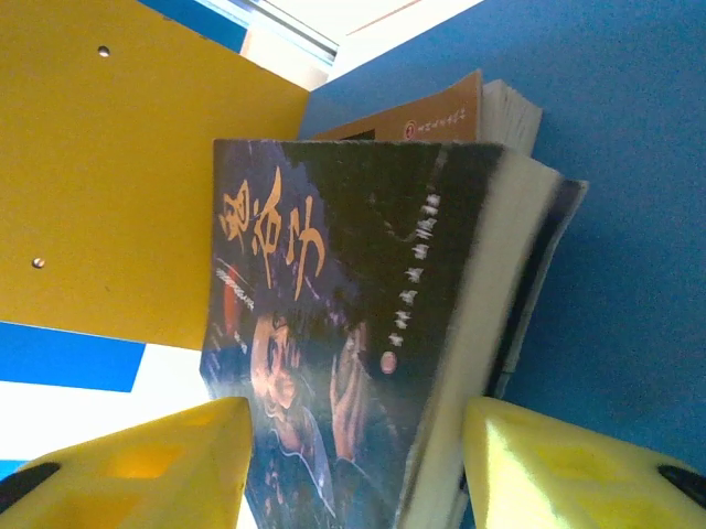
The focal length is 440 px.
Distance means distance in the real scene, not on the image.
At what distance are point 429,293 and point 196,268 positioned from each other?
0.758 feet

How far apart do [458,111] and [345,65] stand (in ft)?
1.856

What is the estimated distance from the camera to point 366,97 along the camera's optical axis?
23.5 cm

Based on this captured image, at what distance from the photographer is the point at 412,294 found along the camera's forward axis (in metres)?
0.093

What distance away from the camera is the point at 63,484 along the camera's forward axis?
0.059 metres

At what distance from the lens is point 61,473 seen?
0.061 m

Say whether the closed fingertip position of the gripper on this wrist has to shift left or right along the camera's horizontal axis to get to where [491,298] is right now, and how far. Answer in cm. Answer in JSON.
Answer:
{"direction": "right", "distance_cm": 2.7}

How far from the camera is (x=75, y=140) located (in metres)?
0.244

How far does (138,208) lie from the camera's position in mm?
265

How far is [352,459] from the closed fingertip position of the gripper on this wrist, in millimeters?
24

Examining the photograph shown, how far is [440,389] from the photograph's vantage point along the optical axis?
0.086 meters

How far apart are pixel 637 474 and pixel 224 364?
0.201m

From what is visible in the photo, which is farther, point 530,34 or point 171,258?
point 171,258

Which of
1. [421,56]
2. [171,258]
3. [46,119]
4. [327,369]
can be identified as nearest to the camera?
[327,369]

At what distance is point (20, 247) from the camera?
238 mm

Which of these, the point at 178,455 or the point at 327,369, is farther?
the point at 327,369

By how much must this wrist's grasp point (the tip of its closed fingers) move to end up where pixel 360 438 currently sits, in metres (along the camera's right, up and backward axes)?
(0.001, -0.010, -0.014)

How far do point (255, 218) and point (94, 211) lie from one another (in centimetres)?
12.6

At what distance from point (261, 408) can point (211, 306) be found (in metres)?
0.109

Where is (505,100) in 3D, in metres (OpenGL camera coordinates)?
(0.045, 0.048, -0.125)

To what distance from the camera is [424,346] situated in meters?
0.089

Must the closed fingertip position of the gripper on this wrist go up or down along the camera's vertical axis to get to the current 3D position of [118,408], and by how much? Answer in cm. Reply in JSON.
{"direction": "down", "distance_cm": 20.2}

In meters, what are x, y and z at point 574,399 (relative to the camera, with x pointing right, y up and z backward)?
(0.054, -0.033, -0.104)

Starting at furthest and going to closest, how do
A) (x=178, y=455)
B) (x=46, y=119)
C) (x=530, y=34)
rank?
(x=46, y=119) → (x=530, y=34) → (x=178, y=455)

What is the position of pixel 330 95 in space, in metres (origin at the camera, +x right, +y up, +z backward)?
(-0.013, 0.110, -0.280)

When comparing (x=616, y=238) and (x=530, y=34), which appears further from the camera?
(x=530, y=34)

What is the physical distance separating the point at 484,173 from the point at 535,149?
0.222 ft
